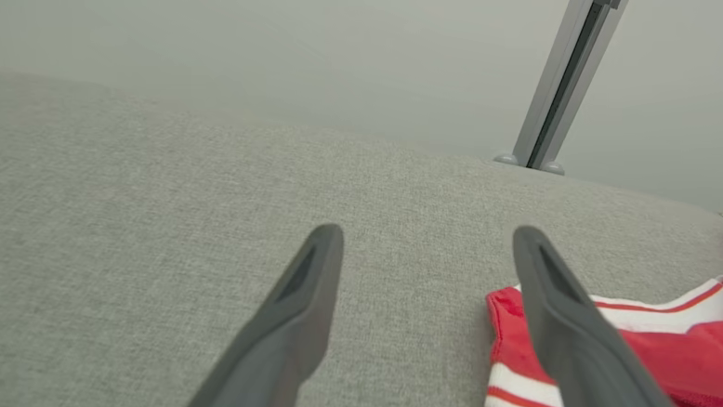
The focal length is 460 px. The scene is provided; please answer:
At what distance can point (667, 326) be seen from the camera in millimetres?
205

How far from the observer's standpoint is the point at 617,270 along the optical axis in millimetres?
246

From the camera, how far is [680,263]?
263 mm

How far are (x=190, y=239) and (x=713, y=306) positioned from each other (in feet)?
0.91

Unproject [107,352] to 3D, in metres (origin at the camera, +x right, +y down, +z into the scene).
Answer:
(-0.089, 0.053, 0.174)

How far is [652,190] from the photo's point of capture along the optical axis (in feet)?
2.17

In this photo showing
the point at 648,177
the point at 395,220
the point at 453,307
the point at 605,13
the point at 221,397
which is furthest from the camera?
the point at 648,177

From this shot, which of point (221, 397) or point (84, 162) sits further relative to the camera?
point (84, 162)

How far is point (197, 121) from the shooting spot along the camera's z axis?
1.145 ft

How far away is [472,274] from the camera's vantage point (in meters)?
0.23

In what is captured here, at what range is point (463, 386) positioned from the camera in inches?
6.83

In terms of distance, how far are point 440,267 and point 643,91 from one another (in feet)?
1.76

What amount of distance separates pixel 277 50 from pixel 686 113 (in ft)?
1.92

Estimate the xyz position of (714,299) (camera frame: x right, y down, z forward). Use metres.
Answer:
(0.199, 0.055, 0.224)

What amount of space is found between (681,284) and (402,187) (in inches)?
7.20

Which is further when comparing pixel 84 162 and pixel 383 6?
pixel 383 6

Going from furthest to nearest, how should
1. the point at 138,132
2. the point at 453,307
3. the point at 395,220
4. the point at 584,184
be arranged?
the point at 584,184, the point at 138,132, the point at 395,220, the point at 453,307

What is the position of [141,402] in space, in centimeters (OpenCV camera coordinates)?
(-7.1, 6.5, 16.0)

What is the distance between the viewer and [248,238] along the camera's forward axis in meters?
0.23

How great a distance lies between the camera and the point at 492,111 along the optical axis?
630mm

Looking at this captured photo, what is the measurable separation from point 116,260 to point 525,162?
0.59m

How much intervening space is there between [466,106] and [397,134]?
4.30 inches
